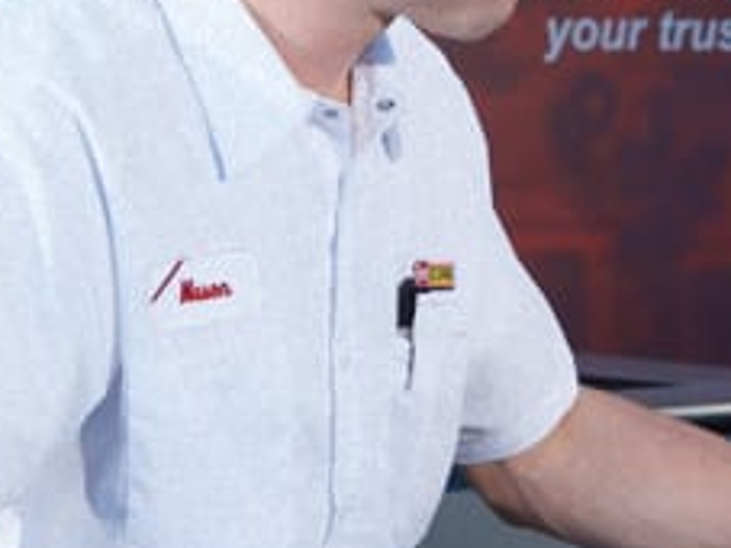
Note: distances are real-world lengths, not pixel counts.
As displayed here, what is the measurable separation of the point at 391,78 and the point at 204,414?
303 millimetres

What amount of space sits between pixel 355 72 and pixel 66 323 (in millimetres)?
351

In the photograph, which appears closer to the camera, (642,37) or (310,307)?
(310,307)

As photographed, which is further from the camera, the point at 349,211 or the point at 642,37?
the point at 642,37

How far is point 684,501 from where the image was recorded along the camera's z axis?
2.23 meters

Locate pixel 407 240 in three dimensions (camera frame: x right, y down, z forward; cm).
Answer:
(2, -2, 197)

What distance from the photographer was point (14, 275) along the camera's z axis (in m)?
1.66

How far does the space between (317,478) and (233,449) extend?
7 centimetres

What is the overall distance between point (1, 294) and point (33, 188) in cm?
6

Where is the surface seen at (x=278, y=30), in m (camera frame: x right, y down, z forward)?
(-0.05, -0.14, 1.88)

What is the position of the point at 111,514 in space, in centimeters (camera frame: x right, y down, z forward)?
(-13, 13, 180)

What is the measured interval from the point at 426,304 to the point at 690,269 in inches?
207

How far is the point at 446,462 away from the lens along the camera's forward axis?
204 centimetres

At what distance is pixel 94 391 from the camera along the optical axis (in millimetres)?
1717

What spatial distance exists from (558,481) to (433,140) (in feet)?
0.99

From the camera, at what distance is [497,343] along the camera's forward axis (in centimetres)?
215

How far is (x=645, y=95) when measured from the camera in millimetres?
7158

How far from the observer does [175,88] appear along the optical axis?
5.93 feet

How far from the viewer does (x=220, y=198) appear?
5.95 ft

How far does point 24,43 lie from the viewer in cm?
174
